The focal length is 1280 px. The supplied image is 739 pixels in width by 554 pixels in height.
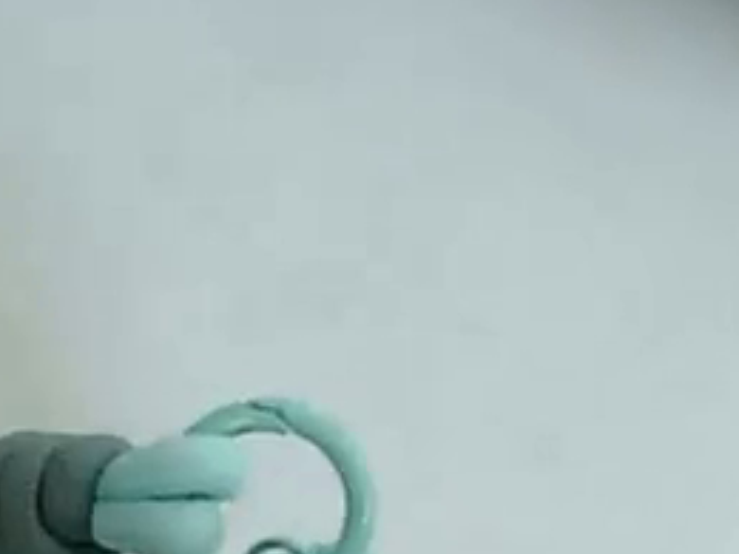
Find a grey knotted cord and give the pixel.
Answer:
(9, 507)

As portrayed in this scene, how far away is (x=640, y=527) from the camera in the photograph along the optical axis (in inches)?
14.35

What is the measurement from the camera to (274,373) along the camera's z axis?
363mm

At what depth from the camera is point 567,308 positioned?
1.266ft

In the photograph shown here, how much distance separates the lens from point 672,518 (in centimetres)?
36.7

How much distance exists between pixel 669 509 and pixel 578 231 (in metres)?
0.087

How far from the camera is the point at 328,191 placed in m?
0.389

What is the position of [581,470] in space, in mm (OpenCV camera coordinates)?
(60, 55, 368)

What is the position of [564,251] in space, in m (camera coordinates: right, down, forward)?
(0.057, -0.007, 0.393)

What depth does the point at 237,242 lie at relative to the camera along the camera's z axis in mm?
378

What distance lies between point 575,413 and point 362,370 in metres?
0.062

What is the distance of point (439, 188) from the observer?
39.5 centimetres

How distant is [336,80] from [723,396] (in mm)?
148

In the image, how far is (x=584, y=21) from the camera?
426 millimetres

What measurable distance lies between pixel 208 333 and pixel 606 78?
150 millimetres
